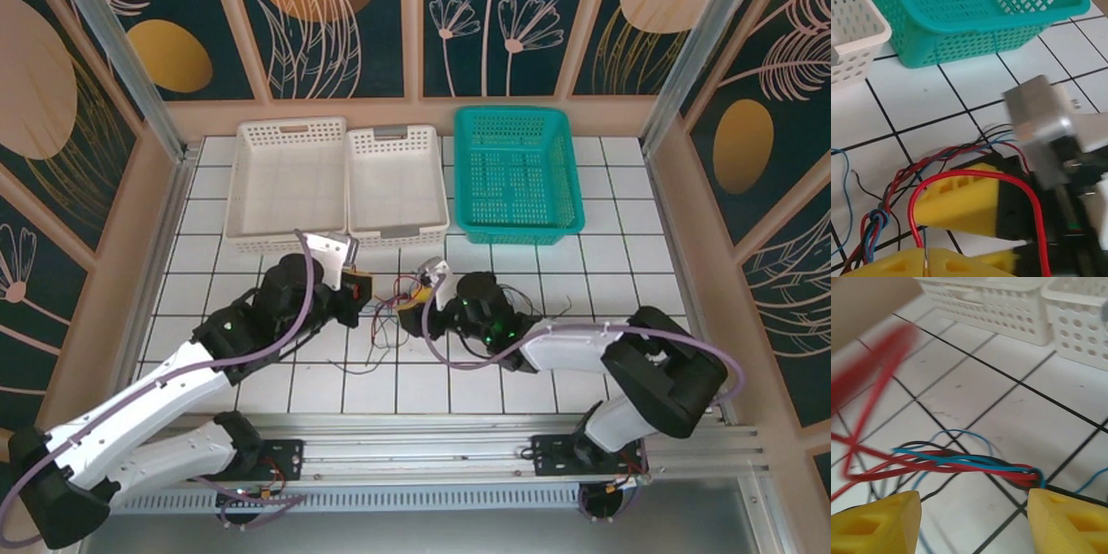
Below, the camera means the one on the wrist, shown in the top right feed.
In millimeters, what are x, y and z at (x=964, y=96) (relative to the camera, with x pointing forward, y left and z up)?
(454, 6, 51)

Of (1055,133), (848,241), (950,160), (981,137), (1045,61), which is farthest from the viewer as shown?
(1045,61)

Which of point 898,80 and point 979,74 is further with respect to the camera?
point 979,74

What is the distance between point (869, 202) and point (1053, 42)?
39.7cm

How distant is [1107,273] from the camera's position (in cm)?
18.6

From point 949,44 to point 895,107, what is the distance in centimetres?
9.2

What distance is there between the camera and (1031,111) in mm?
170

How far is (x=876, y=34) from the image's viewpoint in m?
0.354

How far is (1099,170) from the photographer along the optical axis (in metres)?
0.167

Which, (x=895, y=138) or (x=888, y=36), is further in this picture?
(x=895, y=138)

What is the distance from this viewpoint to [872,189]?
0.342 metres

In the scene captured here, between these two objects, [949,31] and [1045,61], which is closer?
[949,31]

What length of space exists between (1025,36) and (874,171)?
0.899 ft

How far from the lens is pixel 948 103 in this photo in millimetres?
437

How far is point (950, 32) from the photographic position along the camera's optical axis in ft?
1.134

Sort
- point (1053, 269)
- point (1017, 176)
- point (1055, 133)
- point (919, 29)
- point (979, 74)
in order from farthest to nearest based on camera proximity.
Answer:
point (979, 74) → point (919, 29) → point (1017, 176) → point (1053, 269) → point (1055, 133)

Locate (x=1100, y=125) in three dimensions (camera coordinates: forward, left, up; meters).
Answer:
(0.160, -0.053, 0.005)

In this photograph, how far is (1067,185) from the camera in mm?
178

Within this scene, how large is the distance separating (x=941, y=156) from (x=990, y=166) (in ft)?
0.518

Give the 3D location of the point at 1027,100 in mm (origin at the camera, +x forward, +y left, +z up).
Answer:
(178, -26, 18)

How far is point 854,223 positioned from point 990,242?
0.134 m

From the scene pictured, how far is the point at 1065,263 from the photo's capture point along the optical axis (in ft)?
0.619

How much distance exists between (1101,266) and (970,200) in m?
0.083
